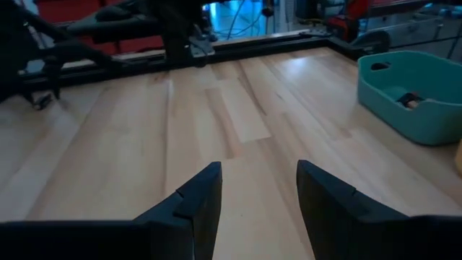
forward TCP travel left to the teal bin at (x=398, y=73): 27.0cm.
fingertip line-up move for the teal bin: Right by 24.2cm and up by 1.3cm.
